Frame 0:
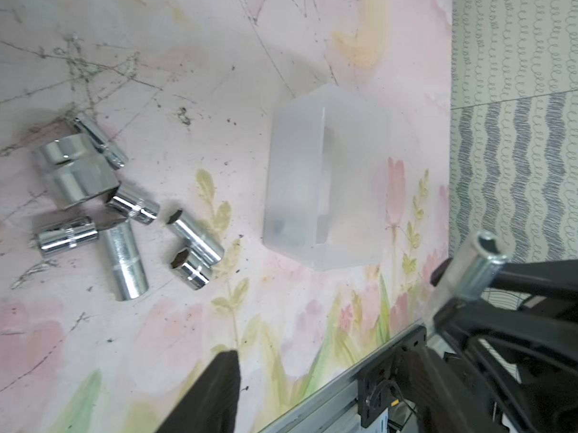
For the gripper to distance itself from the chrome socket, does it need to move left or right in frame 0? right
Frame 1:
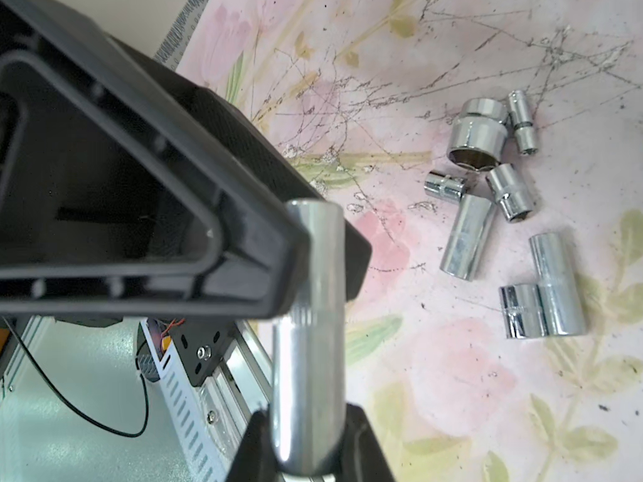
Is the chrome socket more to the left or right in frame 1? right
